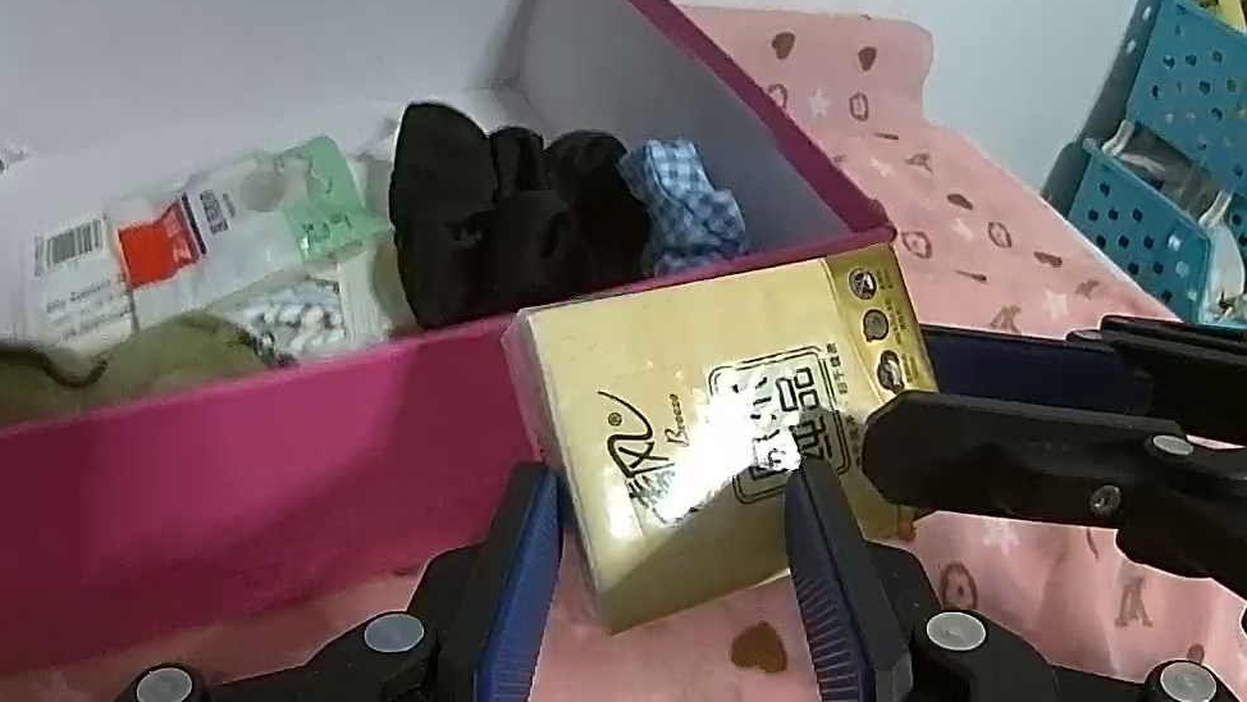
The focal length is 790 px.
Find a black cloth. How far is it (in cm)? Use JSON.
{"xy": [506, 220], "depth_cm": 24.5}
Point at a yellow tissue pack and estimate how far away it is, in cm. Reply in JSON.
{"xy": [676, 406], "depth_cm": 12.2}
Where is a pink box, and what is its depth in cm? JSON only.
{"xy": [65, 76], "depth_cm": 25.8}
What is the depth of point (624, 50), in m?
0.322
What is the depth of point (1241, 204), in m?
0.912
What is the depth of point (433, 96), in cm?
38.4
